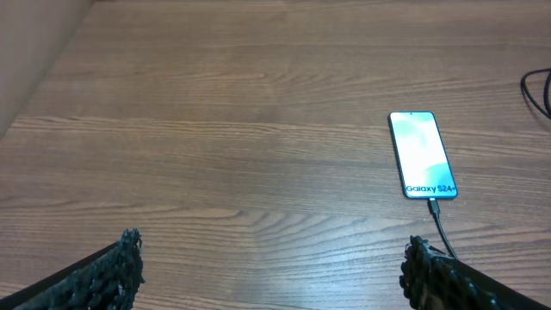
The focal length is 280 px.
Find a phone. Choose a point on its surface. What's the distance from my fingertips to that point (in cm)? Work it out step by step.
Where the fingertips would meet: at (273, 254), depth ≈ 9.5 cm
Phone: at (424, 164), depth ≈ 43.2 cm
Ahead = object depth − fingertip depth = 43.2 − 9.5 = 33.7 cm
Right of the fingertips ≈ 23.0 cm
Down from the fingertips ≈ -2.0 cm
Distance = √(ahead² + right² + down²) = √(33.7² + 23.0² + (-2.0)²) = 40.8 cm
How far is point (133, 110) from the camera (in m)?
0.526
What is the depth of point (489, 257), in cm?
36.7
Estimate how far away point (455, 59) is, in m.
0.553
